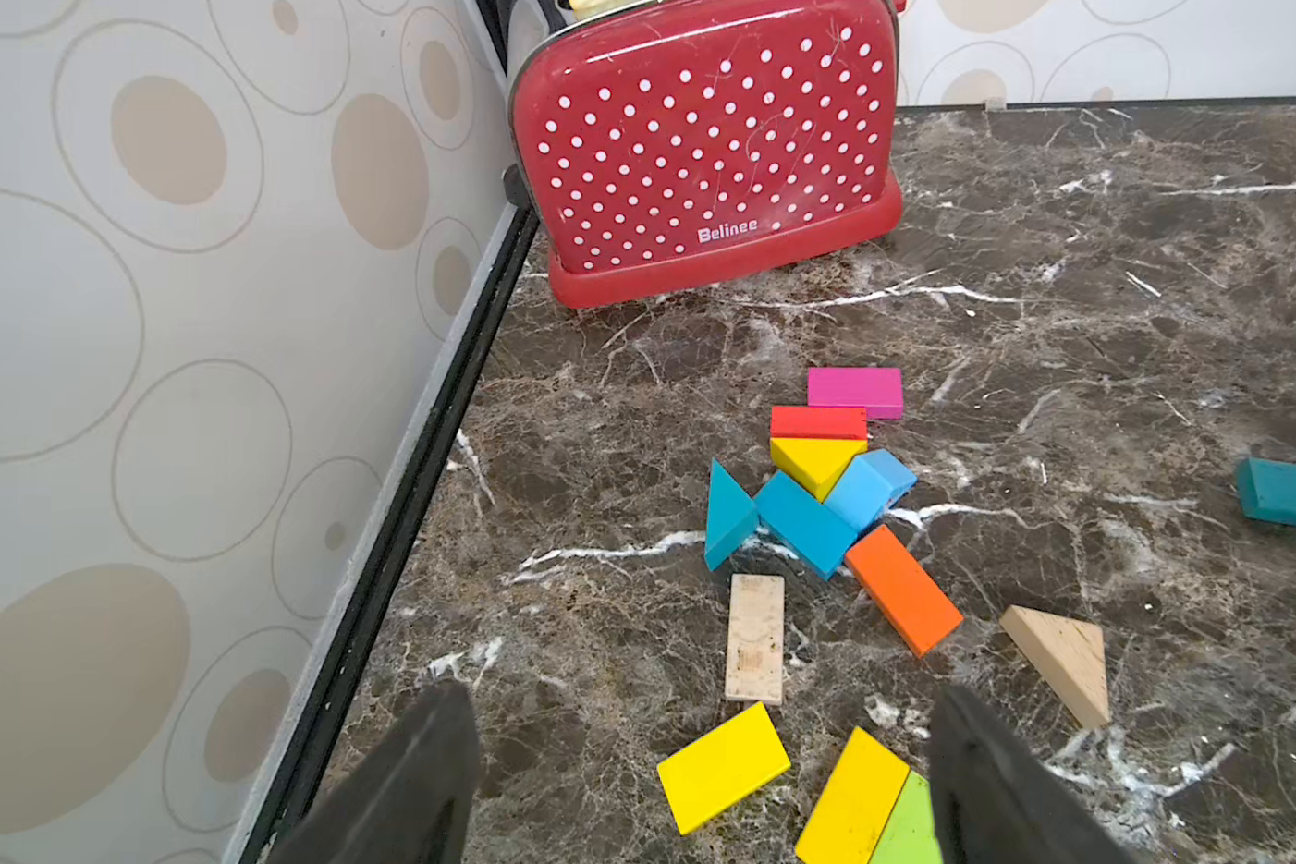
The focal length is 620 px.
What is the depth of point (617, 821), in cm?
31.0
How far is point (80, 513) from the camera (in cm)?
28.7
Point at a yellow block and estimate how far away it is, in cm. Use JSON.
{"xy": [735, 760], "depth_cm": 30.3}
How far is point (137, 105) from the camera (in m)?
0.304
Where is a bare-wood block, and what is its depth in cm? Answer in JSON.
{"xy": [753, 621], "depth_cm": 33.6}
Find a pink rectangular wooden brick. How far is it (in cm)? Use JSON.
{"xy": [840, 386], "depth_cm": 40.6}
